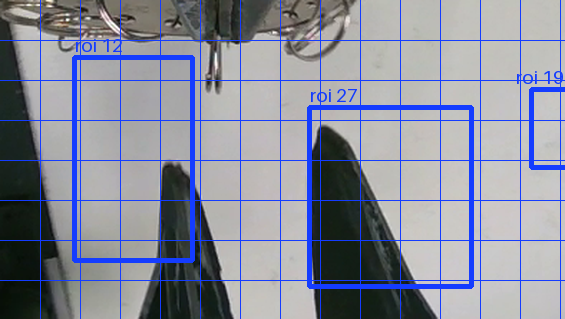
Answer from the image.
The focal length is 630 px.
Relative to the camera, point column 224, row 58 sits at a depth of 15.4 inches.
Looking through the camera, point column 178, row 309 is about 5.9 inches away.
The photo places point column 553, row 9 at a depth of 17.9 inches.
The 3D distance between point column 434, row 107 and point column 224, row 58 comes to 6.7 inches.
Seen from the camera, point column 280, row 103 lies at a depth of 16.8 inches.
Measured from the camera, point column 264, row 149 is 17.5 inches away.
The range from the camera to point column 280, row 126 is 17.2 inches.
